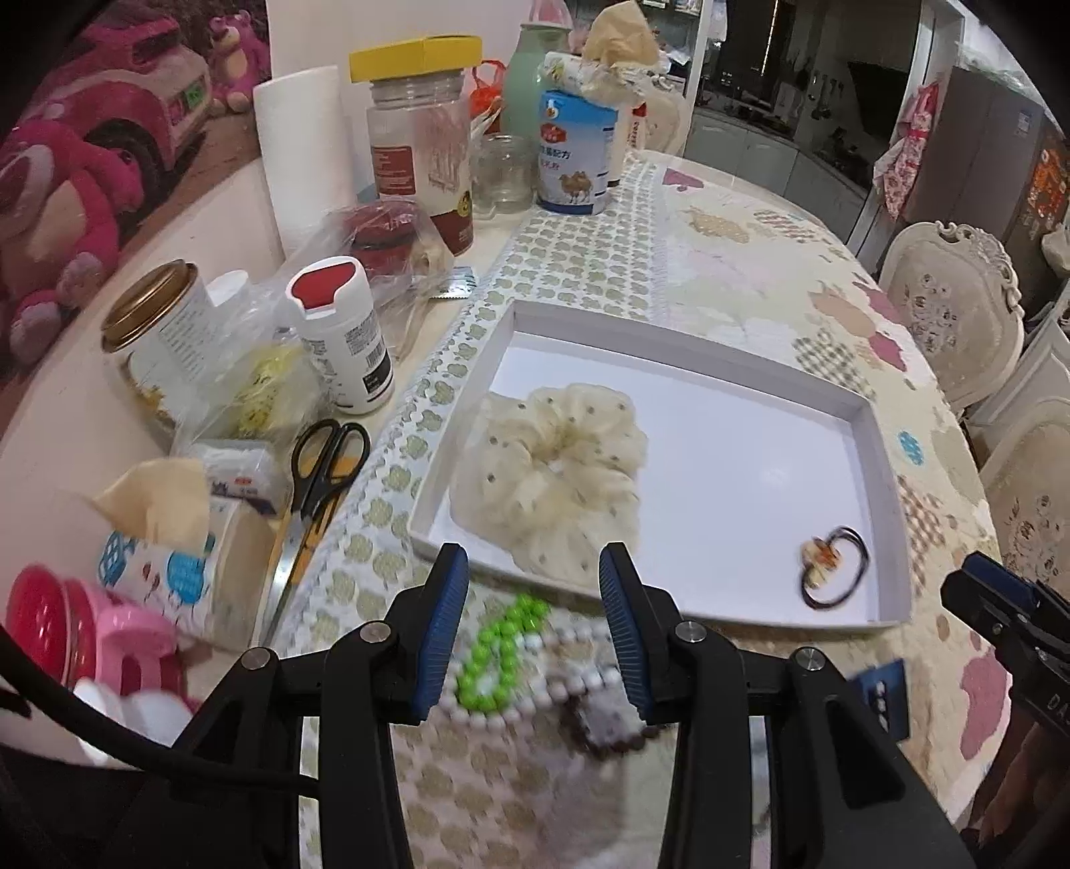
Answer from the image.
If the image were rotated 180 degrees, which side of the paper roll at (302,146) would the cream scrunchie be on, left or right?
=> Left.
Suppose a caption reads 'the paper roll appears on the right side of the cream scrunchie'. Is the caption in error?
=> Yes.
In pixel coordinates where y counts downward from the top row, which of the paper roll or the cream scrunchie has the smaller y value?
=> The paper roll.
